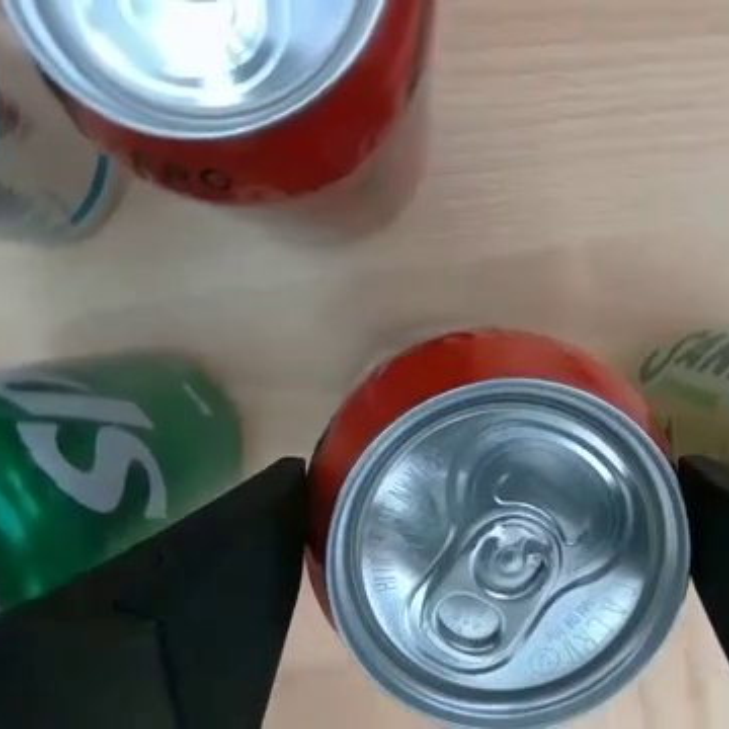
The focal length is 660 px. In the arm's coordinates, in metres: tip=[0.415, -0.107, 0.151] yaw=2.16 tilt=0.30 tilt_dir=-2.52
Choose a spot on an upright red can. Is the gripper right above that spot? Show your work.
Upright red can: at (493, 537)
Spot straight below the gripper: (502, 481)
Error right in the image ≈ -0.003 m
Error up in the image ≈ -0.004 m
Image right, in the arm's axes = (cos(yaw), sin(yaw)) = (cos(2.16), sin(2.16)) = (-0.556, 0.831)
Image up, in the arm's axes = (-sin(yaw), cos(yaw)) = (-0.831, -0.556)
Move = error right × image right + error up × image up = -0.003 × (-0.556, 0.831) + (-0.004) × (-0.831, -0.556) = (0.005, 0.000) m
Target = tip + move = (0.415, -0.107) + (0.005, 0.000) = (0.420, -0.107) m
Distance to move = √(0.005² + 0.000²) = 0.005 m
Lined up (within 0.02 m)? 0.005 < 0.02, so yes
